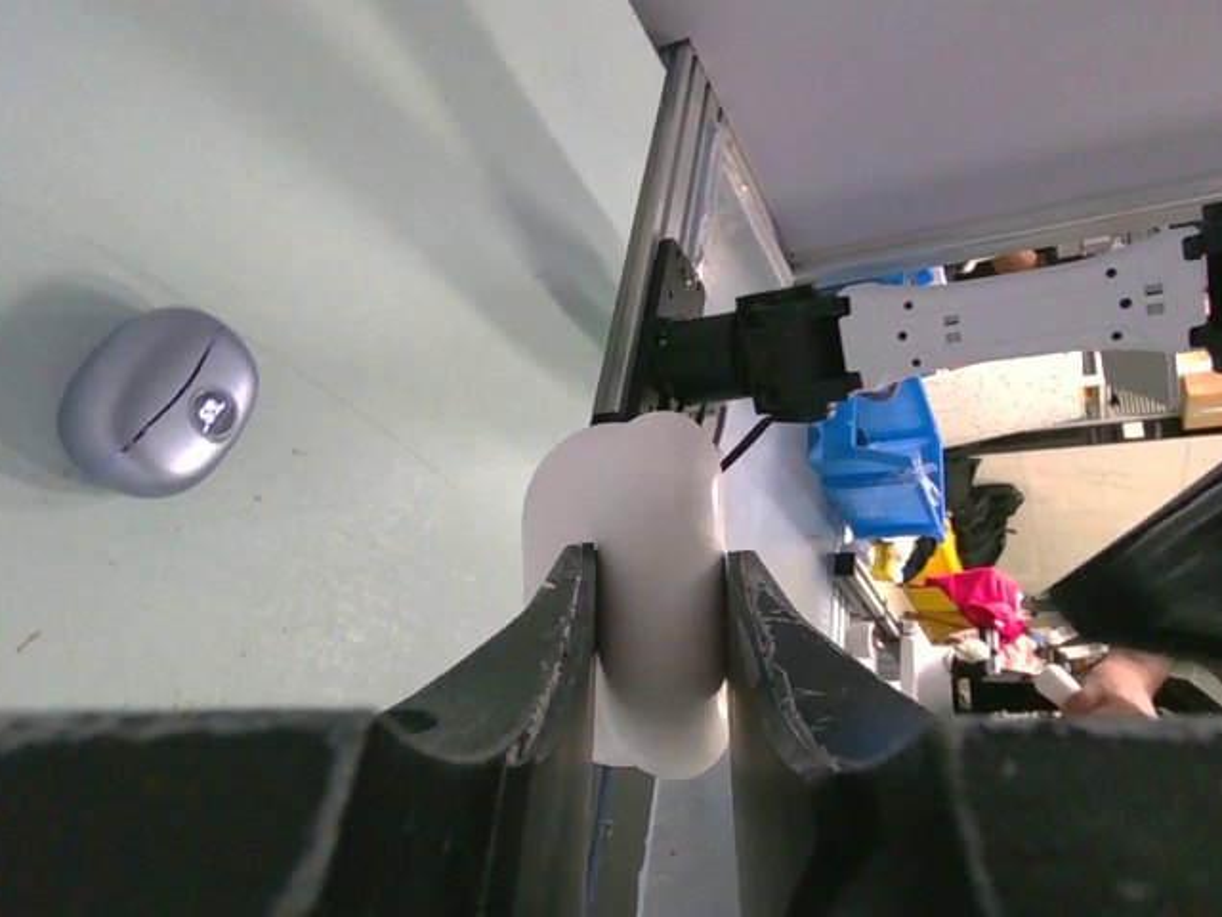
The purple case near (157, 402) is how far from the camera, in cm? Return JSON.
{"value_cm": 24.7}
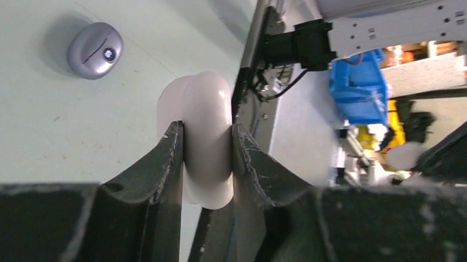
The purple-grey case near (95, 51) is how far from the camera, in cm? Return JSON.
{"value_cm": 30.9}
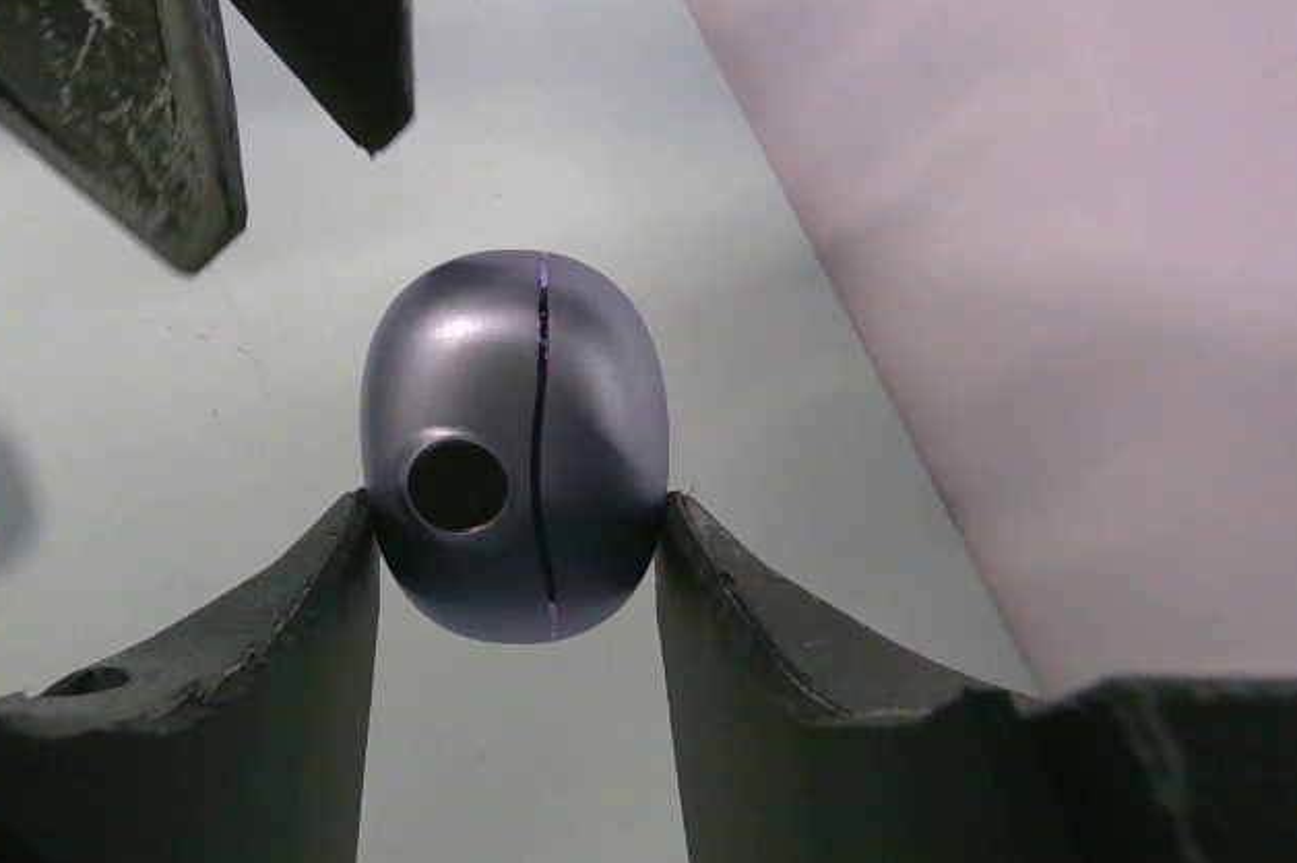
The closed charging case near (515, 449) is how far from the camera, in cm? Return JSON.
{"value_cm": 12.7}
